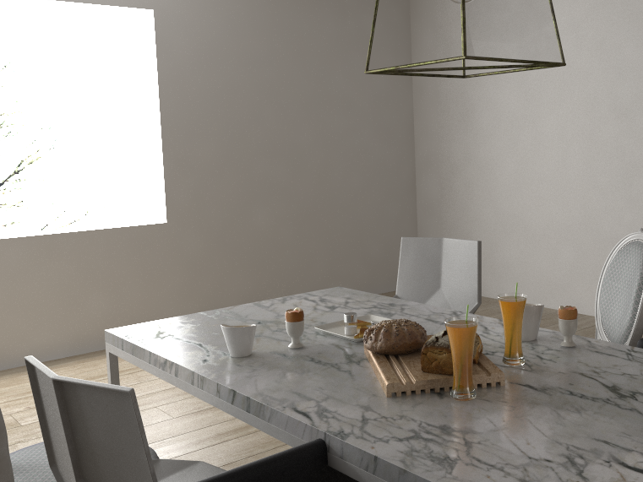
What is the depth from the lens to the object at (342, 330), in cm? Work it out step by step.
Edge pixels: (324, 333), (388, 317)
Actual span parallel to the image plane ~ 18.9 cm
Apparent span = sqrt((388 - 324)**2 + (333 - 317)**2) = 66 px
Focal length ~ 750 px
Depth = focal length * actual span / apparent span = 750 * 18.9 / 66 = 214.8 cm
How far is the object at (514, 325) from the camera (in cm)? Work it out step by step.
Edge pixels: (514, 293), (519, 365)
Actual span parallel to the image plane ~ 17.2 cm
Apparent span = sqrt((519 - 514)**2 + (365 - 293)**2) = 72 px
Depth = focal length * actual span / apparent span = 750 * 17.2 / 72 = 179.2 cm
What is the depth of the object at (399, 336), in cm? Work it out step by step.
Edge pixels: (363, 340), (426, 333)
Actual span parallel to the image plane ~ 15.5 cm
Apparent span = sqrt((426 - 363)**2 + (340 - 333)**2) = 63 px
Depth = focal length * actual span / apparent span = 750 * 15.5 / 63 = 184.5 cm
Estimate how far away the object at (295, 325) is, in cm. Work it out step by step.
Edge pixels: (294, 308), (295, 348)
Actual span parallel to the image plane ~ 10.8 cm
Apparent span = sqrt((295 - 294)**2 + (348 - 308)**2) = 40 px
Depth = focal length * actual span / apparent span = 750 * 10.8 / 40 = 202.5 cm
